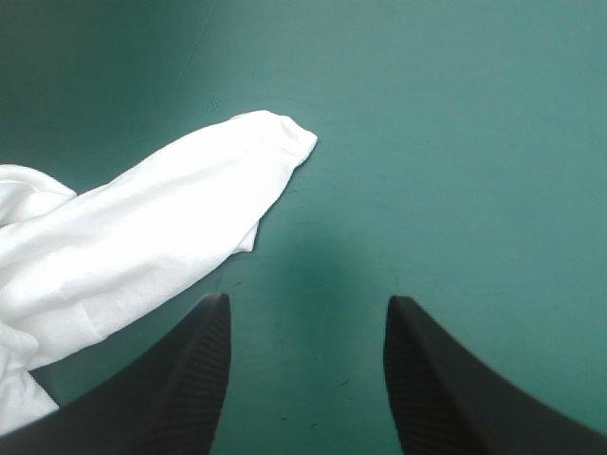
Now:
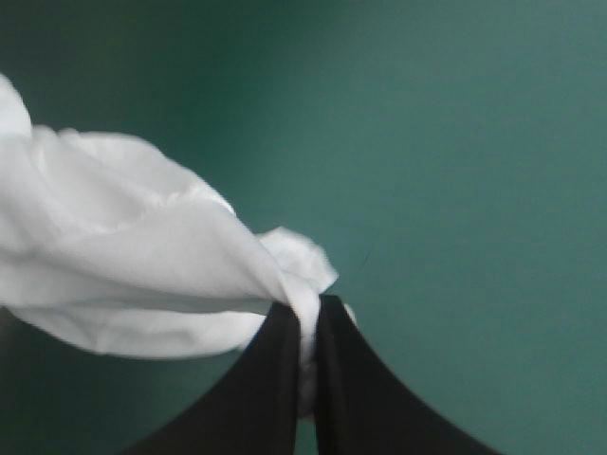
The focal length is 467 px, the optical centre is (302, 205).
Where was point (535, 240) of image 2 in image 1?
[456, 104]
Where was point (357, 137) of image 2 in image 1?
[213, 34]
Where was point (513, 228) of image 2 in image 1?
[428, 97]
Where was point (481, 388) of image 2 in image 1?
[423, 292]
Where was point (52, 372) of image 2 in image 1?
out of view
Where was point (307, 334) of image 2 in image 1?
moved
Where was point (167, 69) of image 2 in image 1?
out of view
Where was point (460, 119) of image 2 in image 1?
out of view
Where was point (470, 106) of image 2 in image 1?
out of view
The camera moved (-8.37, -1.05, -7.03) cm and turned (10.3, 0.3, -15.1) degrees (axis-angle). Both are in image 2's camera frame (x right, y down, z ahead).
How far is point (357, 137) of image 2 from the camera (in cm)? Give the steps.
In image 1: (213, 34)
Lens distortion: small
Corrected for the turn = (213, 34) rotated by (-10.3, -0.3, 15.1) degrees = (250, 107)
Shift in x = 250 - 357 = -107 px
Pixels from centre = 250 - 302 = -52 px
Depth = (focal length * move right - pixels from centre * move ahead) / shift = (467 * (-8.37) - (-52) * (-7.03)) / (-107) = (-3908.79 - 365.56) / (-107) = -4274.35 / (-107) = 39.9 cm
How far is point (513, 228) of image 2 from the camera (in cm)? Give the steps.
In image 1: (428, 97)
Lens distortion: small
Corrected for the turn = (428, 97) rotated by (-10.3, -0.3, 15.1) degrees = (436, 217)
Shift in x = 436 - 513 = -77 px
Pixels from centre = 436 - 302 = 134 px
Depth = (focal length * move right - pixels from centre * move ahead) / shift = (467 * (-8.37) - 134 * (-7.03)) / (-77) = (-3908.79 - (-942.02)) / (-77) = -2966.77 / (-77) = 38.5 cm
